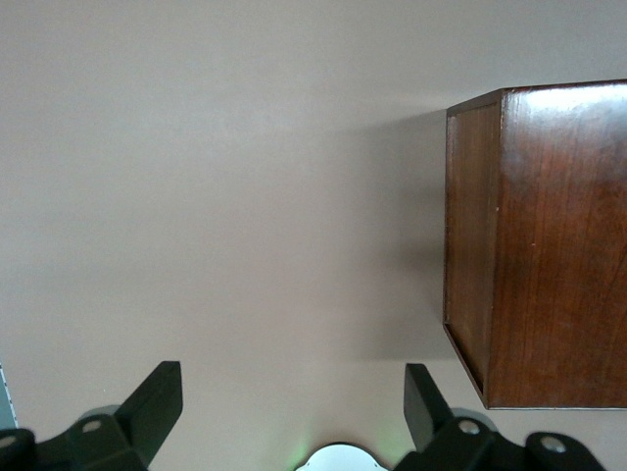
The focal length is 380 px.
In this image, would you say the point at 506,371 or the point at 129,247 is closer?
the point at 506,371

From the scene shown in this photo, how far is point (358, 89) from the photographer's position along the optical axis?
558 millimetres

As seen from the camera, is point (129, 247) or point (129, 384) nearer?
point (129, 247)

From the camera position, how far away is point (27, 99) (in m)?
0.60

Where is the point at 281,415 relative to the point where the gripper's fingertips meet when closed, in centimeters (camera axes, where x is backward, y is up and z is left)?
(-53.8, -26.4, 5.5)

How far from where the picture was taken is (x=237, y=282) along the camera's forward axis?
64.6cm

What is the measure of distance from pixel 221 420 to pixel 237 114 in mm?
554

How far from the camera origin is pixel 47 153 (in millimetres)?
620

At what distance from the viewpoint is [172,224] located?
0.63 metres

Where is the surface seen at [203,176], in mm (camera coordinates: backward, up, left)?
(-608, 102, 182)

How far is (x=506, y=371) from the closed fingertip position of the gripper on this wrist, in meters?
0.34

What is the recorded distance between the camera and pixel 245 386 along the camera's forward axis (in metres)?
0.69

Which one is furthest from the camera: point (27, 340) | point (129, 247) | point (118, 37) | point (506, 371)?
point (27, 340)

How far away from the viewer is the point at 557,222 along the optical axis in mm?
373

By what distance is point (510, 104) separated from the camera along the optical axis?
1.157 ft

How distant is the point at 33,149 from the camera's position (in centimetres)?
62.1

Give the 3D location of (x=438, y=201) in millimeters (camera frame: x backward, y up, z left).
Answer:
(-586, 59, -188)

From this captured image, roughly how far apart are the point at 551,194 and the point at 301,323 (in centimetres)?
42.8

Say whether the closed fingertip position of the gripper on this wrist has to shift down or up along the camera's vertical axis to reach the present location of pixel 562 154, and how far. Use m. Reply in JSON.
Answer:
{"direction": "up", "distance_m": 0.143}

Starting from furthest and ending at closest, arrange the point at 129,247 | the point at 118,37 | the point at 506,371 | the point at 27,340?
the point at 27,340, the point at 129,247, the point at 118,37, the point at 506,371

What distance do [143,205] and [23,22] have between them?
1.052 ft

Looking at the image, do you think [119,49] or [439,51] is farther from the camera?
[119,49]

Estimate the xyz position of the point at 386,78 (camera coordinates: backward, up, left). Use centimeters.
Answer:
(-55.1, 23.5, -10.2)

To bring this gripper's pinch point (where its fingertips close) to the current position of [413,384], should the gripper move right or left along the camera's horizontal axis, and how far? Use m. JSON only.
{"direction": "right", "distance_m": 0.047}

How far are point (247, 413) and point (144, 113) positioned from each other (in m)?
0.55

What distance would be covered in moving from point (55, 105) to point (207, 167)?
26.2 centimetres

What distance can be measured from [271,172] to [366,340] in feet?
1.07
